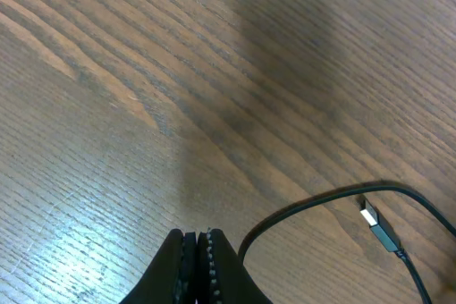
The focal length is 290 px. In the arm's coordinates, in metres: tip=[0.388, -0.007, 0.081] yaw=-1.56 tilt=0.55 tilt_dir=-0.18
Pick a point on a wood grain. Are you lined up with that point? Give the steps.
Wood grain: at (138, 108)
Spot straight below the gripper: (178, 207)
Error right in the image ≈ -0.027 m
Error up in the image ≈ 0.063 m
Image right, in the arm's axes = (cos(yaw), sin(yaw)) = (cos(-1.56), sin(-1.56)) = (0.011, -1.000)
Image up, in the arm's axes = (-sin(yaw), cos(yaw)) = (1.000, 0.011)
Move = error right × image right + error up × image up = -0.027 × (0.011, -1.000) + 0.063 × (1.000, 0.011) = (0.063, 0.028) m
Target = tip + move = (0.388, -0.007) + (0.063, 0.028) = (0.451, 0.021) m
Distance to move = √(0.063² + 0.028²) = 0.069 m
Lined up (within 0.02 m)? 0.069 ≥ 0.02, so no
